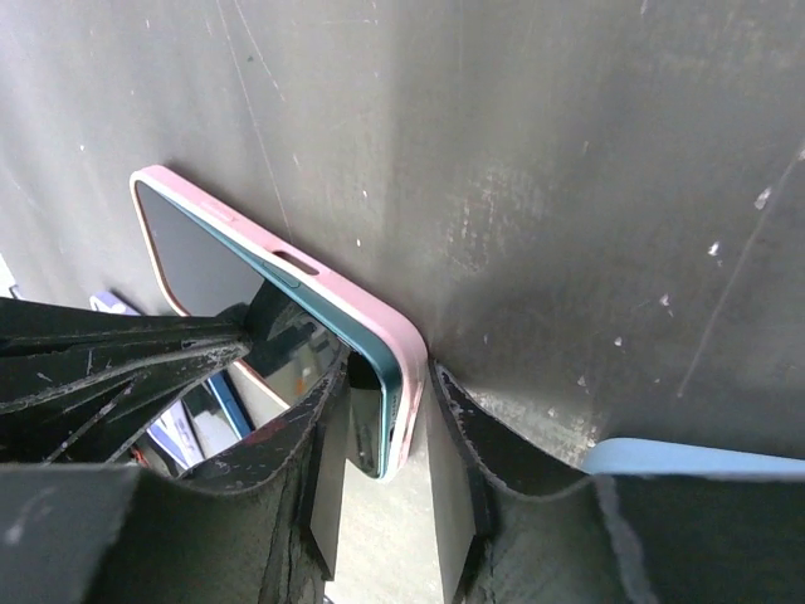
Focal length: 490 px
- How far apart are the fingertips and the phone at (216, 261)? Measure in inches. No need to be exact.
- 3 inches
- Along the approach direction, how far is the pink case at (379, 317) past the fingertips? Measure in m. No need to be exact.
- 0.01 meters
